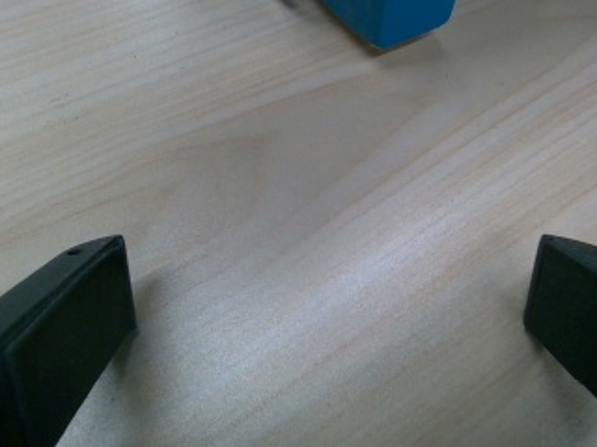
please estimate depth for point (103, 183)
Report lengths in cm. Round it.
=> Close to 12 cm.
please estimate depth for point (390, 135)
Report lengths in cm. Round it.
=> Close to 12 cm.
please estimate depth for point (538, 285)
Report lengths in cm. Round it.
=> Close to 8 cm.
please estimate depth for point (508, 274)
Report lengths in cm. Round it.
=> Close to 11 cm.
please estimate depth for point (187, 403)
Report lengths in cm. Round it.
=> Close to 9 cm.
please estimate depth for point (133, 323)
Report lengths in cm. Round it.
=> Close to 9 cm.
